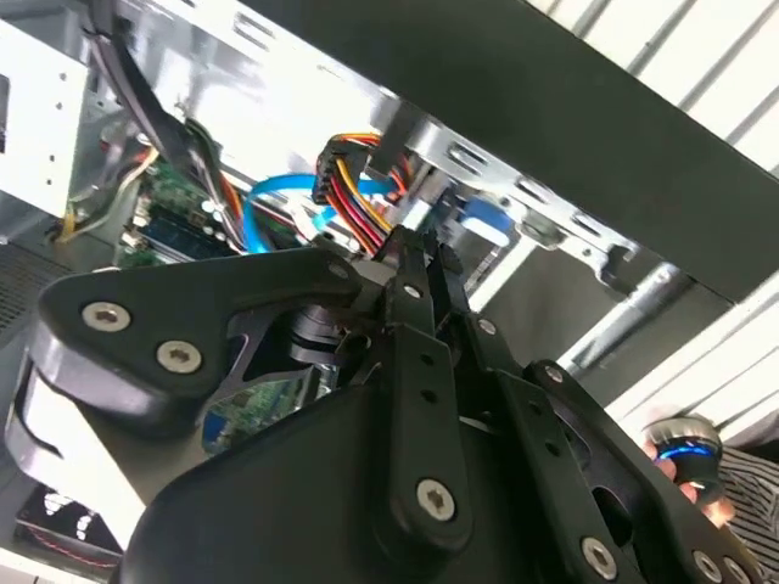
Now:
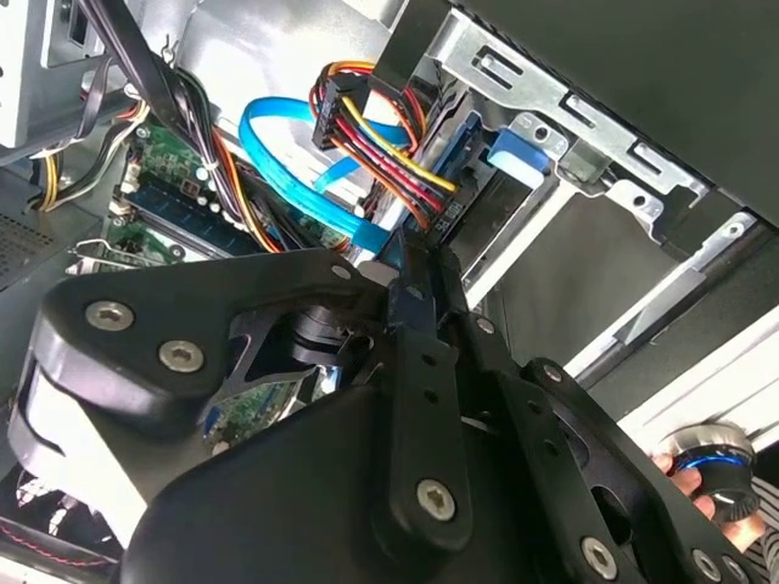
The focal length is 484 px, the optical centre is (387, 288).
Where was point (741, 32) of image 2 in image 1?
[651, 137]
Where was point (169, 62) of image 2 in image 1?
[181, 117]
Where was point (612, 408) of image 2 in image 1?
hidden
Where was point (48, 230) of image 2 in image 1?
[64, 260]
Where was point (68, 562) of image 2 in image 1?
[97, 564]
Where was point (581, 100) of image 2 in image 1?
[533, 182]
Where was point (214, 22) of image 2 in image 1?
[216, 70]
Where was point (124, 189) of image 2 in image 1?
[137, 222]
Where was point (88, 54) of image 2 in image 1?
[107, 112]
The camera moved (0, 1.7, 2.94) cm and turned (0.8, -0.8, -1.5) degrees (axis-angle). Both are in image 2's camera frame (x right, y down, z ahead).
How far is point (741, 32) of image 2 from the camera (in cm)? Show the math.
In image 1: (651, 137)
Lens distortion: small
Corrected for the turn = (651, 137) rotated by (-0.8, 0.8, 1.5) degrees = (663, 150)
Disparity in y = 150 - 32 = 118 px
Pixels from centre = 150 - 288 = -138 px
Depth = (focal length * move down - pixels from centre * move ahead) / disparity = (484 * 1.7 - (-138) * 2.94) / 118 = (822.8 - (-405.72)) / 118 = 1228.52 / 118 = 10.4 cm
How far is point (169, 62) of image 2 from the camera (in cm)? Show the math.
In image 1: (181, 117)
Lens distortion: small
Corrected for the turn = (181, 117) rotated by (-0.8, 0.8, 1.5) degrees = (194, 120)
Disparity in y = 120 - 62 = 58 px
Pixels from centre = 120 - 288 = -168 px
Depth = (focal length * move down - pixels from centre * move ahead) / disparity = (484 * 1.7 - (-168) * 2.94) / 58 = (822.8 - (-493.92)) / 58 = 1316.72 / 58 = 22.7 cm
